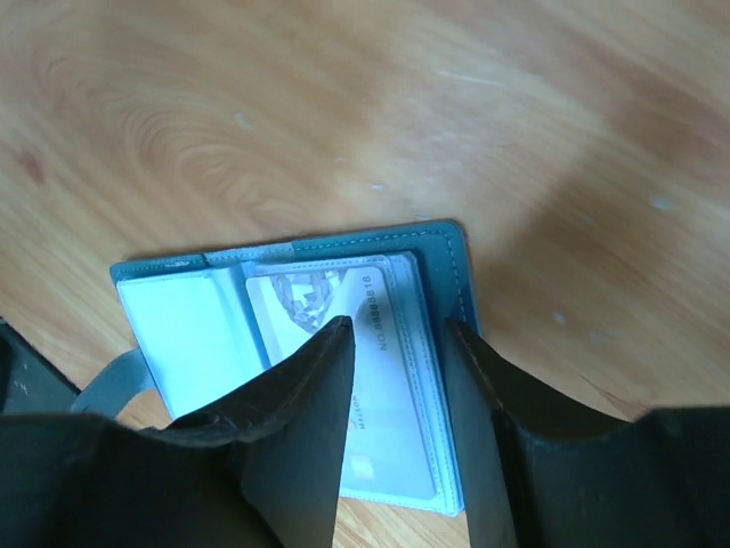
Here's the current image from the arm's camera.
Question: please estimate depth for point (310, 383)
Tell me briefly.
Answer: Point (310, 383) sits about 0.094 m away.

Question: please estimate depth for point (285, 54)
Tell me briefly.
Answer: Point (285, 54) sits about 0.146 m away.

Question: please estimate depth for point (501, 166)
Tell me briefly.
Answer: Point (501, 166) sits about 0.127 m away.

